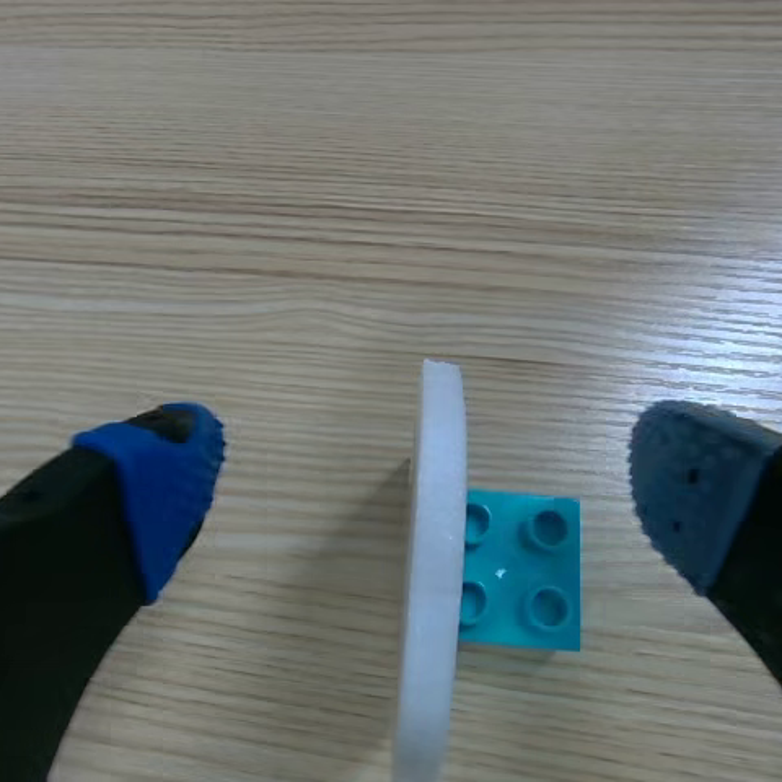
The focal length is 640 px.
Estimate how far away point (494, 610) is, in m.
0.130
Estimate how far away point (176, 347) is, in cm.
18.1
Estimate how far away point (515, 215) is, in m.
0.184
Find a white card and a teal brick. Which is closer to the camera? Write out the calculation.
White card: at (442, 536), depth ≈ 7.7 cm
Teal brick: at (520, 571), depth ≈ 13.1 cm
Comparison: 7.7 < 13.1
Closer: white card
